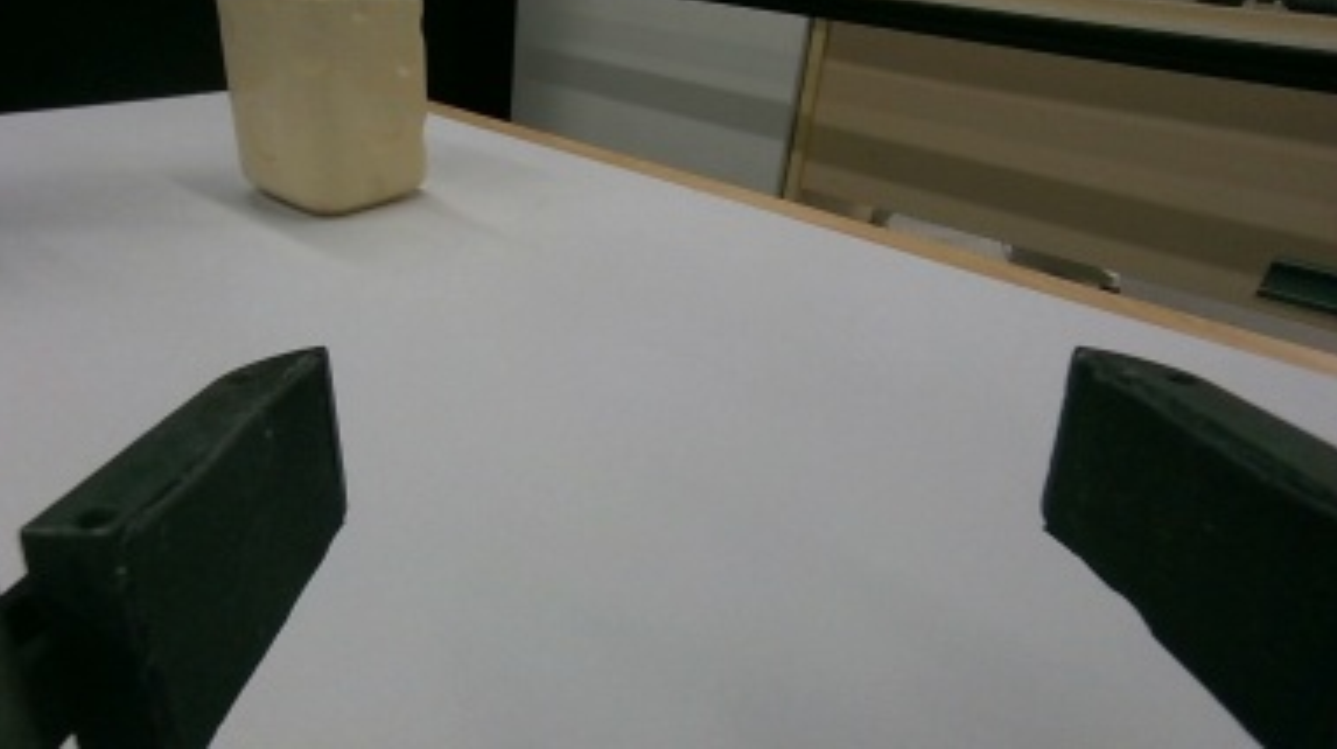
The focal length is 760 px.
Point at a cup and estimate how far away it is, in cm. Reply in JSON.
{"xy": [320, 36], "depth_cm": 35.8}
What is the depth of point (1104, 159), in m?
1.265
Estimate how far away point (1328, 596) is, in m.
0.062
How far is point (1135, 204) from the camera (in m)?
1.265
